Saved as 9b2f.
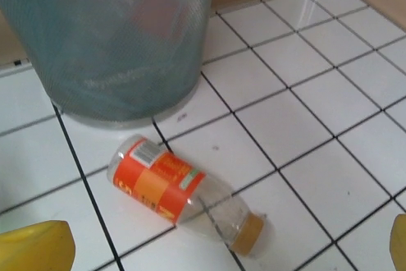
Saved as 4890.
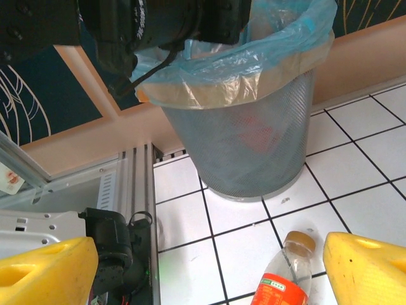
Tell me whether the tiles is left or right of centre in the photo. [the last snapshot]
right
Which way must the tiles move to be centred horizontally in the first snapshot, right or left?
left
